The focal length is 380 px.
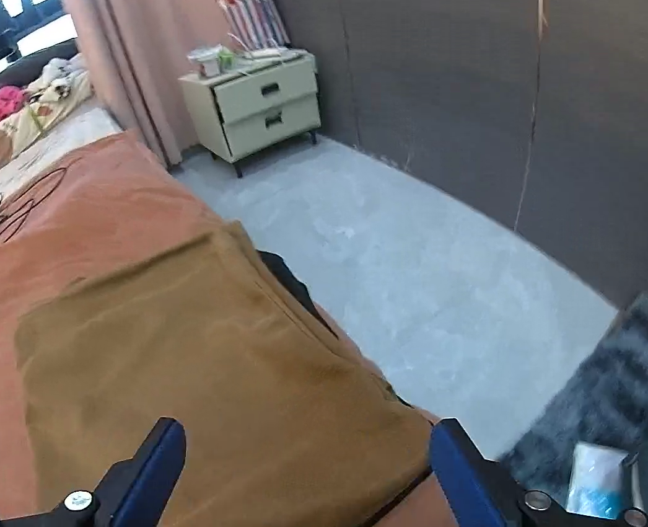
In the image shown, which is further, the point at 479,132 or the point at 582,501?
the point at 479,132

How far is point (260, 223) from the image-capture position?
51.13 inches

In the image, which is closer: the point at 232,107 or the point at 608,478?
the point at 608,478

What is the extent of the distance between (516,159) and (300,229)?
2.276ft

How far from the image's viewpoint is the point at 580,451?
60.6 centimetres

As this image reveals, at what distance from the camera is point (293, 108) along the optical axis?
5.103 feet

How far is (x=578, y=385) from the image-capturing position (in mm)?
724

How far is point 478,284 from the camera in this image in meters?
0.985

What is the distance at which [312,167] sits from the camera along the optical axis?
1.556 metres

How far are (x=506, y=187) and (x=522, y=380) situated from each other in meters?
0.587

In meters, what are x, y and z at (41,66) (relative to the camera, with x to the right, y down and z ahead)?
(-1.490, -1.143, 1.537)

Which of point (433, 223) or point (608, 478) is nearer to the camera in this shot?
point (608, 478)

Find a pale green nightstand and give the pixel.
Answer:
(262, 103)

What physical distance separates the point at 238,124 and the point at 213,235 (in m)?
1.170

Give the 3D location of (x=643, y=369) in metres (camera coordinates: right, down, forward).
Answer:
(0.790, 0.224, 0.708)

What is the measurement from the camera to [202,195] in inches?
59.12

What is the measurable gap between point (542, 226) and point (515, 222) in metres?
0.099

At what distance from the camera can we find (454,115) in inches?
43.45
